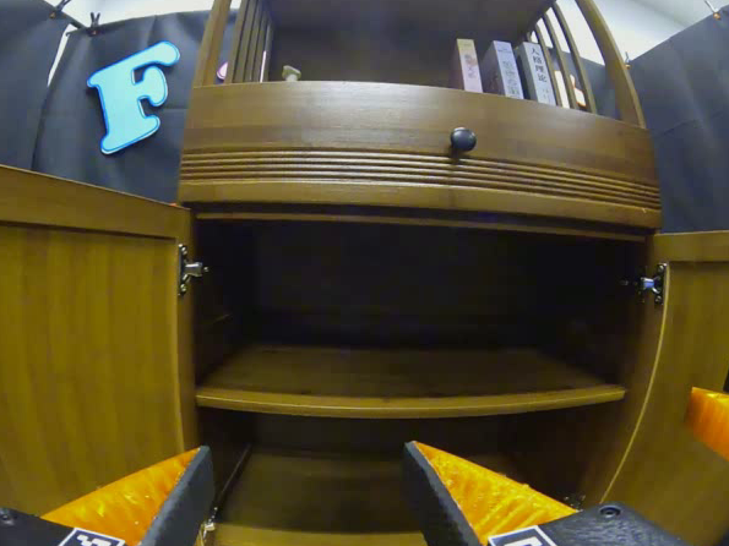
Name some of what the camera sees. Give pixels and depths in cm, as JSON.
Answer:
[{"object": "shoe cabinet", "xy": [419, 165], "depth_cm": 36.2}]

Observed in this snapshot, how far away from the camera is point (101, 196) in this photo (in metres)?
0.222

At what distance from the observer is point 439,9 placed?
0.609 metres

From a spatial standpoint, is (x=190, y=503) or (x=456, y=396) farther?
(x=456, y=396)

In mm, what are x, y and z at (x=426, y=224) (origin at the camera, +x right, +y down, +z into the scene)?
(60, -52, 370)

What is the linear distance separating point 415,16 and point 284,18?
269mm

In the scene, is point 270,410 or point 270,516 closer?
point 270,410

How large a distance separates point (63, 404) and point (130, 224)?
16.1 cm

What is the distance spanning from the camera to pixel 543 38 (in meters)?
0.596

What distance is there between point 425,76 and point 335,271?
0.525 metres

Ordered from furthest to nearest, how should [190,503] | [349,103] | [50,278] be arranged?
[349,103]
[50,278]
[190,503]

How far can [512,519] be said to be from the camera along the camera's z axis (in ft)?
0.260

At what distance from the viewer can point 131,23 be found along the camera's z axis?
29.68 inches

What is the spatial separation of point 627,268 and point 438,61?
2.104 ft

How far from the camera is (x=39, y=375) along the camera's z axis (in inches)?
6.47

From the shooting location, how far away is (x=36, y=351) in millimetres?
163

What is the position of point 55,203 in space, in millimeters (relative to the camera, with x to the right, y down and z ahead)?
(-182, -49, 178)

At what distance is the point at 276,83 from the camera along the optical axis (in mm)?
354
